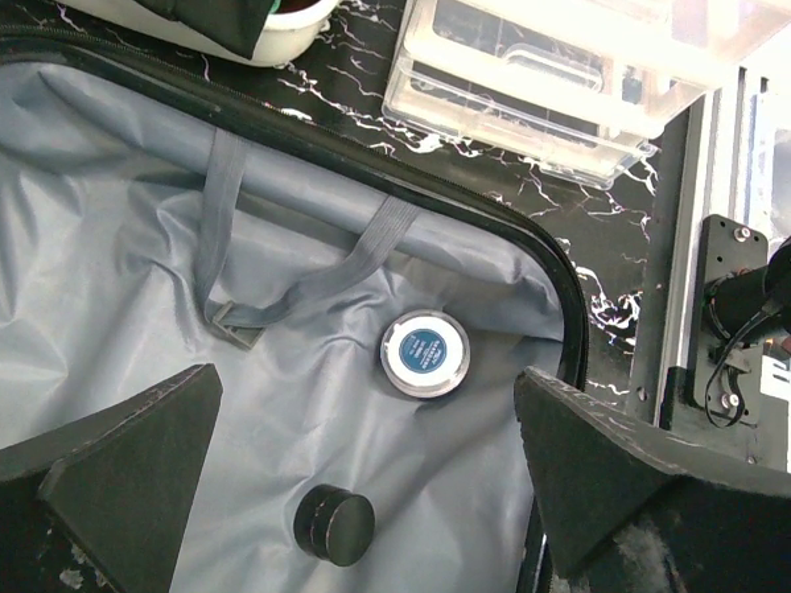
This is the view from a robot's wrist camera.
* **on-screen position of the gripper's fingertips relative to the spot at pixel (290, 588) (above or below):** Above
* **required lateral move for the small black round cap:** Left
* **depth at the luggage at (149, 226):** 36.4 cm
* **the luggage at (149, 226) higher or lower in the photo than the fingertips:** Higher
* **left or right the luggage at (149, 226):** Left
